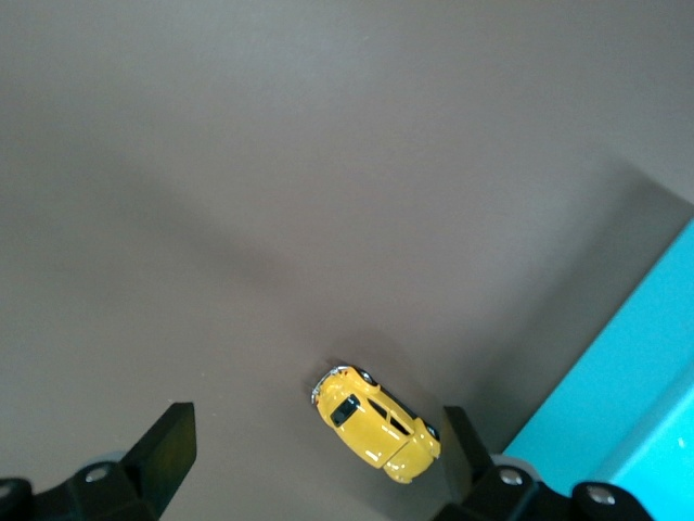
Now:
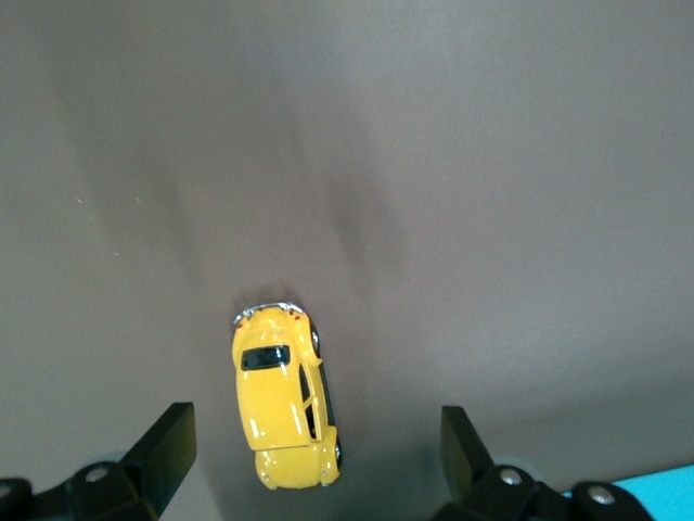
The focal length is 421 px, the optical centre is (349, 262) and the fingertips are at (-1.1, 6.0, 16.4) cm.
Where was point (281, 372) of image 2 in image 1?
[361, 411]
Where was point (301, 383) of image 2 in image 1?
[376, 409]
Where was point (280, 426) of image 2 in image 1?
[384, 442]
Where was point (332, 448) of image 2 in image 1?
[426, 431]
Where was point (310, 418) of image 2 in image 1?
[397, 424]
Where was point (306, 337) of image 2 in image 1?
[359, 379]
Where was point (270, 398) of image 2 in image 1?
[366, 431]
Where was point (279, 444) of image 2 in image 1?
[391, 453]
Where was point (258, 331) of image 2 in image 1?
[330, 397]
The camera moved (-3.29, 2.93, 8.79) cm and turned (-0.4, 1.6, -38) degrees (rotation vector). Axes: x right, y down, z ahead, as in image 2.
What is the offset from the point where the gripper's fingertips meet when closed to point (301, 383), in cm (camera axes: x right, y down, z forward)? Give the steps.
Match in image 1: (376, 409)
Lens distortion: small
With the camera's turn undone = (376, 409) rotated by (0.4, -1.6, 38) degrees = (270, 388)
Disparity in x = 270 − 301 = -31 px
Pixels from centre = 270 − 349 = -79 px
Depth = (focal length × move right − pixels from centre × move ahead) / disparity = (421 × (-3.29) − (-79) × 8.79) / (-31) = (-1385.09 − (-694.41)) / (-31) = -690.68 / (-31) = 22.3 cm
Right of the camera = (x − centre x) × depth / focal length = (301 − 349) × 22.3 / 421 = -2.5 cm
Down from the camera = (y − centre y) × depth / focal length = (383 − 262) × 22.3 / 421 = 6.4 cm
Offset = (right, down, depth) − fingertips = (-2.5, 6.4, 22.3) − (-1.1, 6.0, 16.4) = (-1.4, 0.4, 5.9) cm
Is that point where the fingertips would close? no
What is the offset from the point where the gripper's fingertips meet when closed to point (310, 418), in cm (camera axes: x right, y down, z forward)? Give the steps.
Match in image 1: (397, 424)
Lens distortion: small
With the camera's turn undone = (397, 424) rotated by (0.4, -1.6, 38) degrees = (277, 412)
Disparity in x = 277 − 310 = -33 px
Pixels from centre = 277 − 349 = -72 px
Depth = (focal length × move right − pixels from centre × move ahead) / disparity = (421 × (-3.29) − (-72) × 8.79) / (-33) = (-1385.09 − (-632.88)) / (-33) = -752.21 / (-33) = 22.8 cm
Right of the camera = (x − centre x) × depth / focal length = (310 − 349) × 22.8 / 421 = -2.1 cm
Down from the camera = (y − centre y) × depth / focal length = (418 − 262) × 22.8 / 421 = 8.4 cm
Offset = (right, down, depth) − fingertips = (-2.1, 8.4, 22.8) − (-1.1, 6.0, 16.4) = (-1.0, 2.4, 6.4) cm
Is that point where the fingertips would close? no
